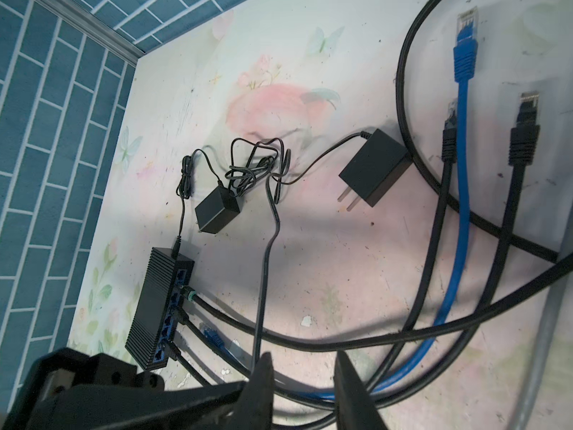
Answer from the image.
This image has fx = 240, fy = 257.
Do you know how far the fingertips are from the switch @ column 153, row 297?
About 31.3 centimetres
